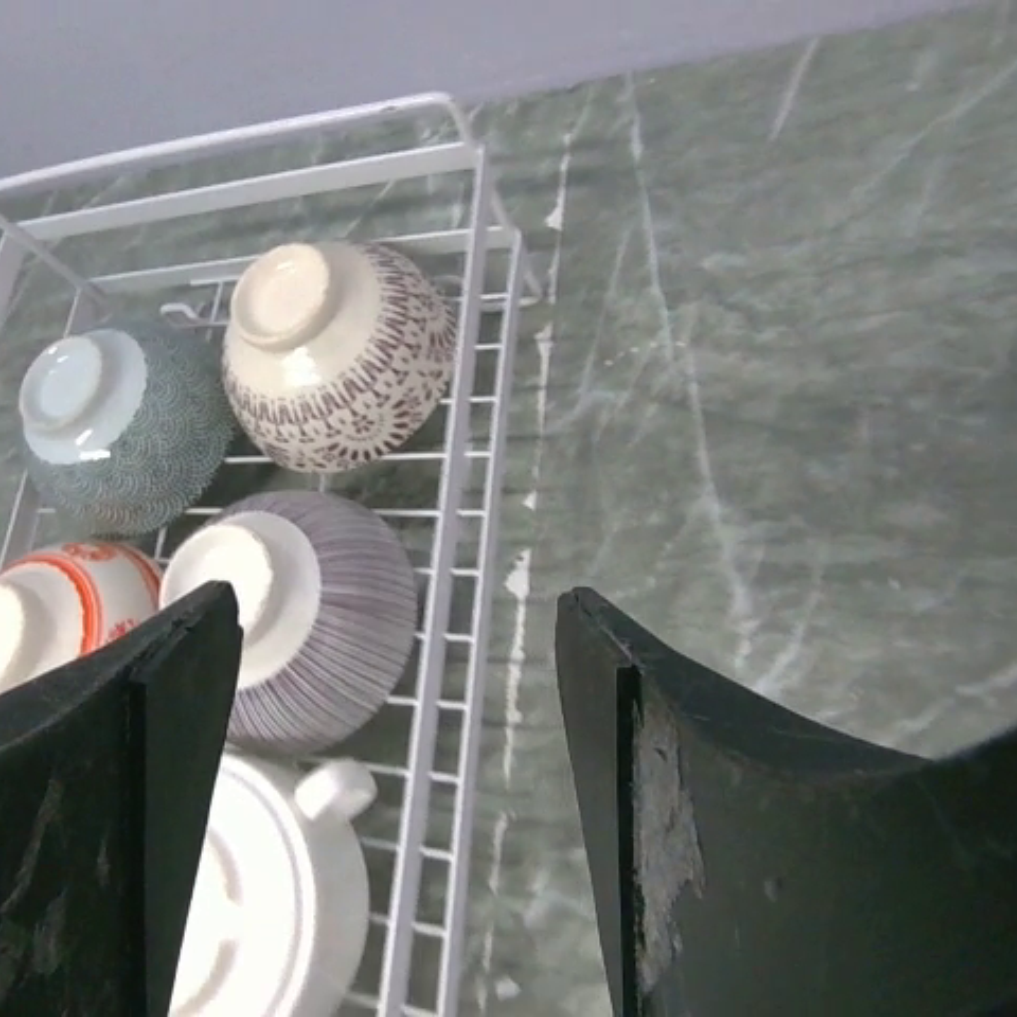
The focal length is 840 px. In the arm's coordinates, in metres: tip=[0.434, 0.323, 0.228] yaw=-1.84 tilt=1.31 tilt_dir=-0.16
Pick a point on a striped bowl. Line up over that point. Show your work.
Striped bowl: pixel (316, 571)
Going straight down, the gripper lands at: (632, 739)
Error right in the picture ≈ -0.095 m
Error up in the picture ≈ 0.055 m
Picture right, in the arm's axes = (cos(yaw), sin(yaw)) = (cos(-1.84), sin(-1.84)) = (-0.266, -0.964)
Picture up, in the arm's axes = (-sin(yaw), cos(yaw)) = (0.964, -0.266)
Move = error right × picture right + error up × picture up = -0.095 × (-0.266, -0.964) + 0.055 × (0.964, -0.266) = (0.078, 0.077) m
Goal = tip + move = (0.434, 0.323) + (0.078, 0.077) = (0.512, 0.400) m
Distance to move = √(0.078² + 0.077²) = 0.110 m
Lined up already (within 0.02 m)? 0.110 ≥ 0.02, so no
